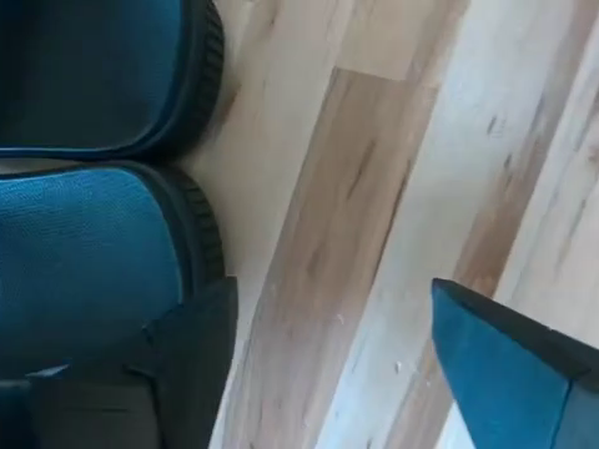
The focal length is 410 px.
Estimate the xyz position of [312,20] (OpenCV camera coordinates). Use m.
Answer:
(0.006, -0.090, 0.179)

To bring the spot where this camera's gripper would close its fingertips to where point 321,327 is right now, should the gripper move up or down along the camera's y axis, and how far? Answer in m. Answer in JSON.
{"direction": "down", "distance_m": 0.025}

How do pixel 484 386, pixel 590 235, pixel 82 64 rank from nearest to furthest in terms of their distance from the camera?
pixel 484 386 → pixel 590 235 → pixel 82 64

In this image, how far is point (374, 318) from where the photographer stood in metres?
0.172

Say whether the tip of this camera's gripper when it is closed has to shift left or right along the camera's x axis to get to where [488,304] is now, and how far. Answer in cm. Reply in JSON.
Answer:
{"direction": "right", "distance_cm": 3.0}

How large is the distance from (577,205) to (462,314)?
101 mm

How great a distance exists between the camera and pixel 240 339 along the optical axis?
0.615 ft

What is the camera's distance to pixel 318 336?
0.179 metres

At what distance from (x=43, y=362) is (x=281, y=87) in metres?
0.166

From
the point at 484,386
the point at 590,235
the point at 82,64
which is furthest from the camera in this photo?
the point at 82,64

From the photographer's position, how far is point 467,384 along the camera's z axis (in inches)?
3.35

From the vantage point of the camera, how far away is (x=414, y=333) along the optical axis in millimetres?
167

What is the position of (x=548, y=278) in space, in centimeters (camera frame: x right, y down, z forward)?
(9.7, 2.1, 15.4)

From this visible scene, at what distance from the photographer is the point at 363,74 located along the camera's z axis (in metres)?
0.173

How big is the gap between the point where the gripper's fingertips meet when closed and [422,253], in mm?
70

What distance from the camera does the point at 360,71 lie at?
174 mm

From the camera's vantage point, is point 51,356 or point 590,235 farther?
point 51,356

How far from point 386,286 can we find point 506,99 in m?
0.089

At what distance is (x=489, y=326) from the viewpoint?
0.077m

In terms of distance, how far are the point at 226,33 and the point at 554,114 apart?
14.5cm

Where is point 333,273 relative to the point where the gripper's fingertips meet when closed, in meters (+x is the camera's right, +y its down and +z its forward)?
(0.004, 0.002, 0.067)

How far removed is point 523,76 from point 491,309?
115 mm

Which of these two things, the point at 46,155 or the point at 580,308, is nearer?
the point at 580,308

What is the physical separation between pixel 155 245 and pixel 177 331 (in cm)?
10.4

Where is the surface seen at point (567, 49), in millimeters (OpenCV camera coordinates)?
(103, -67, 153)

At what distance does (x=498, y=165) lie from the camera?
159mm
